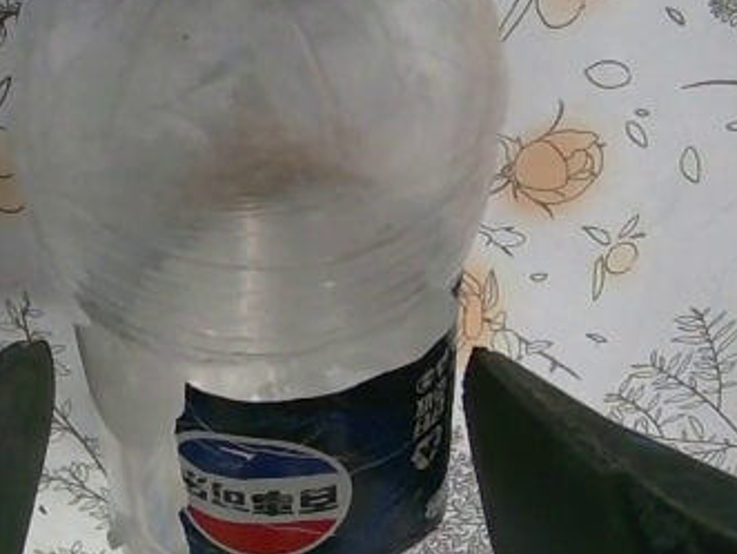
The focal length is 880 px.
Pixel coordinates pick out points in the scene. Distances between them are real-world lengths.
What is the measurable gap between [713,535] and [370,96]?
0.168 feet

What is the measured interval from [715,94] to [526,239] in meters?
0.04

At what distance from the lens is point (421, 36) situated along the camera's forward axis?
0.09 meters

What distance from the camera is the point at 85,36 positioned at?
91mm

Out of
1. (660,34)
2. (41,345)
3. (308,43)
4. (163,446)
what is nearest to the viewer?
(308,43)

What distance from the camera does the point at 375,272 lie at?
99mm

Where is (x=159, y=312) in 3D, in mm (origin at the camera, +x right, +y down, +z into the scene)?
(-24, 4, 100)

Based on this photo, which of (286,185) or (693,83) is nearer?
(286,185)

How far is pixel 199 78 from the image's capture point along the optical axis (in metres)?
0.09

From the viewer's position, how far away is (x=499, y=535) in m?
0.13

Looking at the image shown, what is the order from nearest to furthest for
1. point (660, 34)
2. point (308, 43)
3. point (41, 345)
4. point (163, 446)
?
1. point (308, 43)
2. point (163, 446)
3. point (41, 345)
4. point (660, 34)

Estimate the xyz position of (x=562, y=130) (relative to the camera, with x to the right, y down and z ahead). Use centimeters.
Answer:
(3.6, -2.8, 17.1)

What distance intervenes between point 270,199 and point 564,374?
130mm

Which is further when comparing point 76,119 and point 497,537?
point 497,537

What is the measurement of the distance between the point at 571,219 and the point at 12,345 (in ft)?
0.36

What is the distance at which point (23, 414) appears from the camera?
0.422 ft

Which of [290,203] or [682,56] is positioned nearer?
[290,203]

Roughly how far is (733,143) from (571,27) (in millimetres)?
48

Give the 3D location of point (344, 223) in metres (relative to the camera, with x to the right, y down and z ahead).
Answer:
(-0.003, -0.006, 0.094)

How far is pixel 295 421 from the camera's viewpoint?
0.343ft

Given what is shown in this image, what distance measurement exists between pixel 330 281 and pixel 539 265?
0.321 feet

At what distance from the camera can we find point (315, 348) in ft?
0.33

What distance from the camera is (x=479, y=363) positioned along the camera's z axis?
0.468 feet
